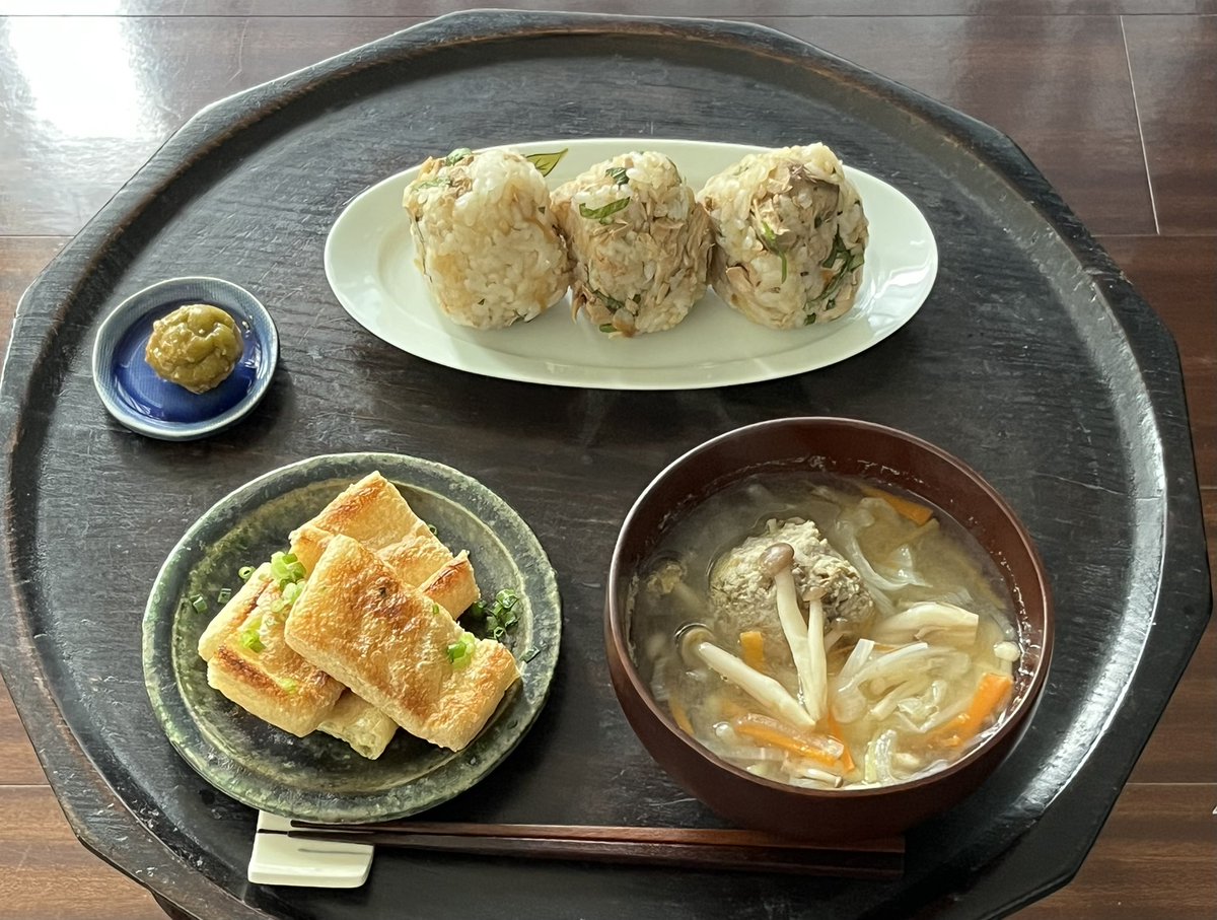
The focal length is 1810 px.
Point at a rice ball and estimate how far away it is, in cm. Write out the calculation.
Pixel: (787, 236)
Opposite edges: (773, 151), (802, 324)
Span in the image = sqrt((802 - 773)^2 + (324 - 151)^2) = 175 px
True span: about 7.1 cm
Depth = focal length * true span / span in the image = 1810 * 7.1 / 175 = 73.4 cm
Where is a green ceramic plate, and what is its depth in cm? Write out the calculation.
Pixel: (318, 754)
Opposite edges: (158, 713), (549, 567)
Span in the image = sqrt((549 - 158)^2 + (713 - 567)^2) = 417 px
True span: about 15.1 cm
Depth = focal length * true span / span in the image = 1810 * 15.1 / 417 = 65.5 cm
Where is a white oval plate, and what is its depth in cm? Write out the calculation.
Pixel: (602, 357)
Opposite edges: (335, 293), (924, 298)
Span in the image = sqrt((924 - 335)^2 + (298 - 293)^2) = 589 px
True span: about 24.9 cm
Depth = focal length * true span / span in the image = 1810 * 24.9 / 589 = 76.5 cm
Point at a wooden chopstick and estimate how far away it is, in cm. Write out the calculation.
Pixel: (625, 845)
Opposite edges: (293, 830), (902, 859)
Span in the image = sqrt((902 - 293)^2 + (859 - 830)^2) = 610 px
True span: about 21.1 cm
Depth = focal length * true span / span in the image = 1810 * 21.1 / 610 = 62.6 cm
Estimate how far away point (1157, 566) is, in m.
0.69
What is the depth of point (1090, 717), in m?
0.66
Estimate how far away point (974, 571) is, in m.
0.63
